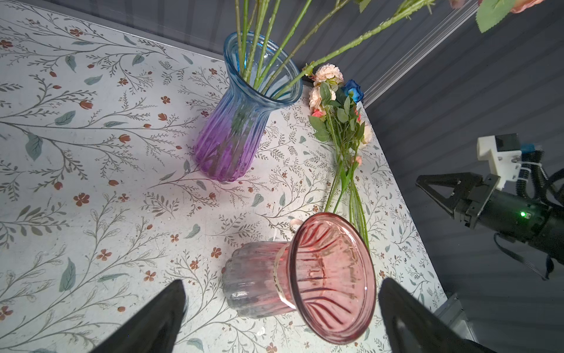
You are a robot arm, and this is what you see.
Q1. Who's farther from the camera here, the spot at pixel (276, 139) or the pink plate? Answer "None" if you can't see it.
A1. None

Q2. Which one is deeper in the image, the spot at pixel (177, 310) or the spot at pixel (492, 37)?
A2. spot at pixel (492, 37)

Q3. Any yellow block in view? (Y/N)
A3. N.

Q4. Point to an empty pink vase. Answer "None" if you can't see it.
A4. (332, 275)

